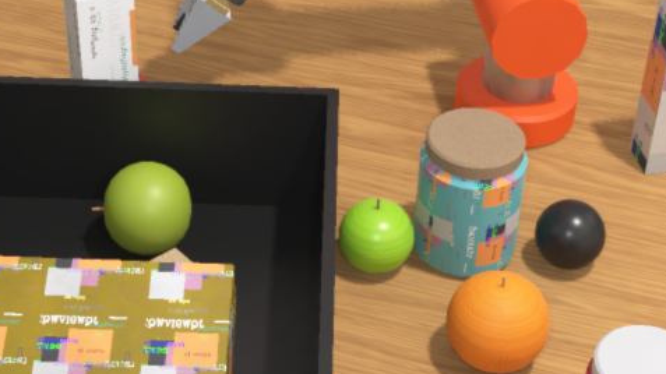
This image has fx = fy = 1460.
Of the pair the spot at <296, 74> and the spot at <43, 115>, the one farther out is the spot at <296, 74>.
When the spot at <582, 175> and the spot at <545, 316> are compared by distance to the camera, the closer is the spot at <545, 316>.
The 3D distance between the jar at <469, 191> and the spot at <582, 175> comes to 206 mm.
